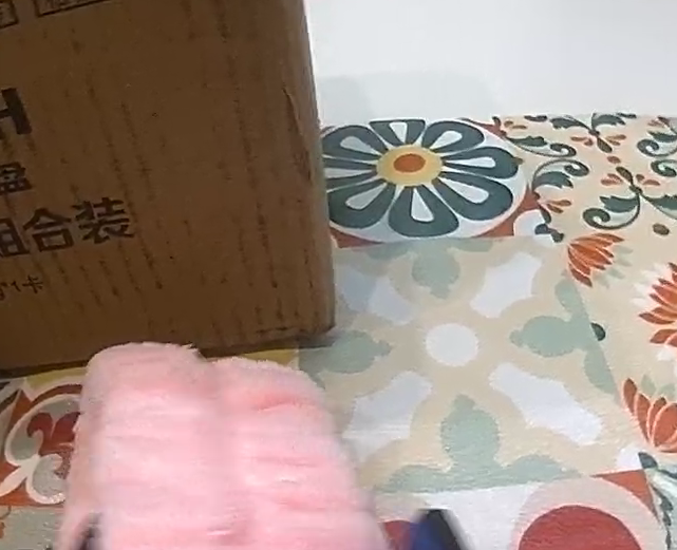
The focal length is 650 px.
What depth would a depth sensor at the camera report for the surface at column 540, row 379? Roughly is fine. 18 cm.
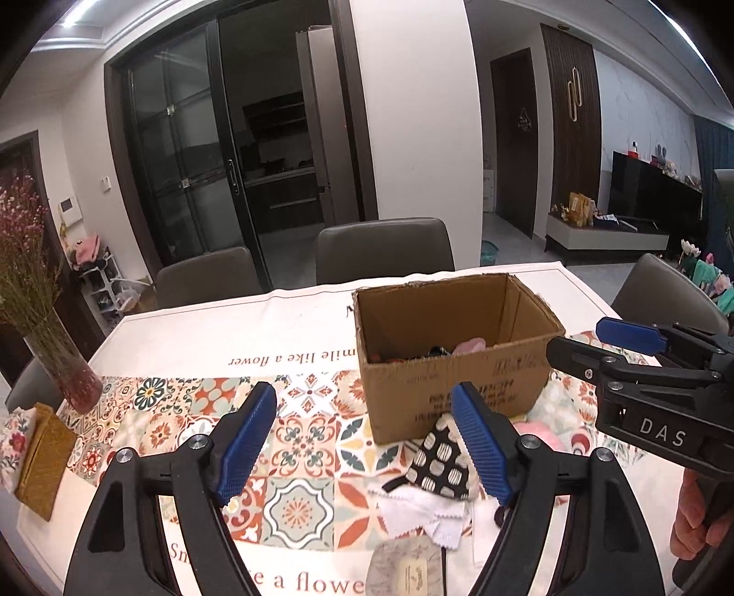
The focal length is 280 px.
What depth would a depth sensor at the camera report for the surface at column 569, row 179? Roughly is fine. 190 cm.
